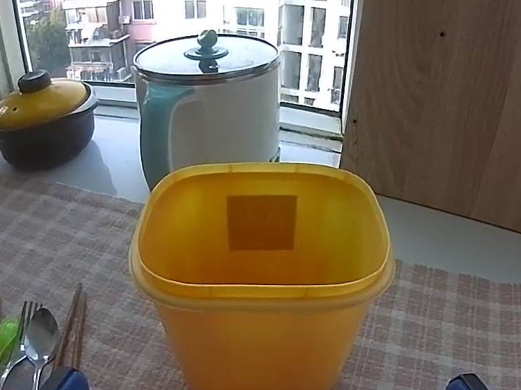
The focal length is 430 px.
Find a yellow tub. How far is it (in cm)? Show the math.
Position in the image: (263, 306)
Endpoints: (136, 285), (392, 278)
Size in pixels = √((392 - 136)² + (285 - 278)²) = 256 px
Physical size ≈ 13.3 cm
Depth = focal length × physical size / size in pixels = 430 × 13.3 / 256 = 22.3 cm
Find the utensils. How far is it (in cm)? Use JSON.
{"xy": [15, 354], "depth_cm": 32.3}
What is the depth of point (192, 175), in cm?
28.1
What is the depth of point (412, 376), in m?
0.32
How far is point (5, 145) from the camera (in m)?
0.50
